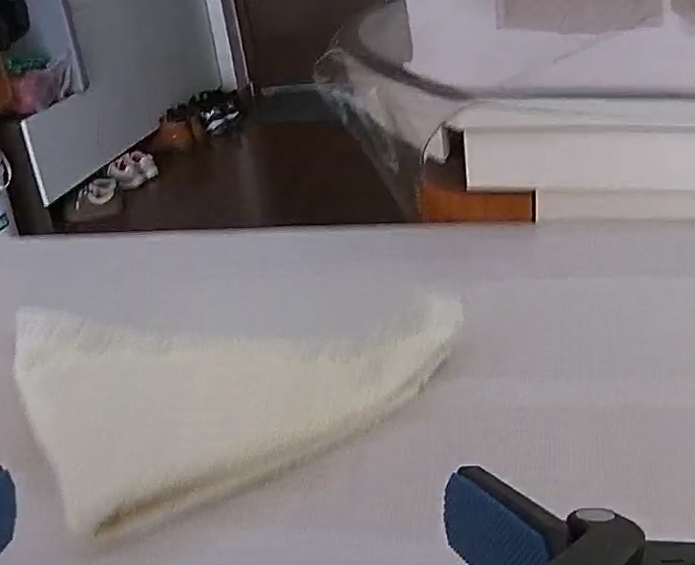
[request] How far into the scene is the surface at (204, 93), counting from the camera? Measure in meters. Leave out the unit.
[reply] 3.43
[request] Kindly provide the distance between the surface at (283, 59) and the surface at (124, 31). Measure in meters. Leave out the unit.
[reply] 1.11
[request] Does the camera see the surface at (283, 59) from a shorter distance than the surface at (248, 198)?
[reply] nope
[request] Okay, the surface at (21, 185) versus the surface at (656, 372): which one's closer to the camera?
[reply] surface at (656, 372)
